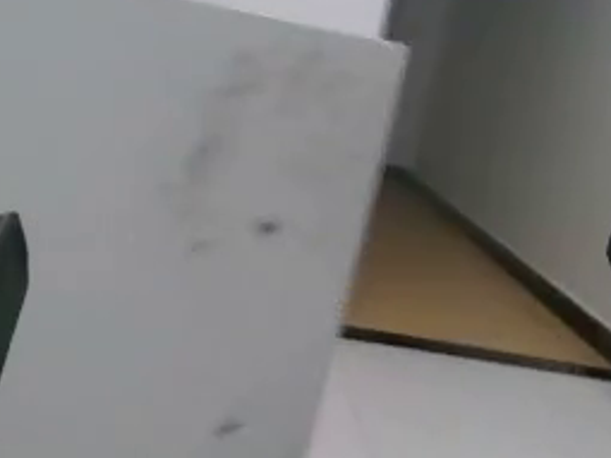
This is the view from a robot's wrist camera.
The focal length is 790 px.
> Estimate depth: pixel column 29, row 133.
34.9 cm
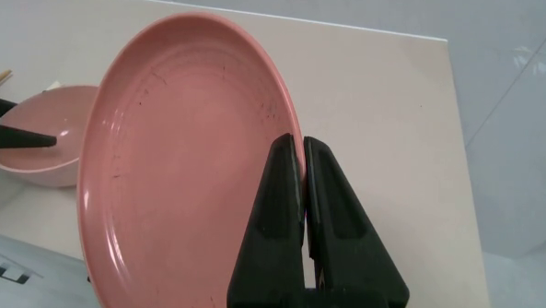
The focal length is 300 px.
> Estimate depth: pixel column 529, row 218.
88.7 cm
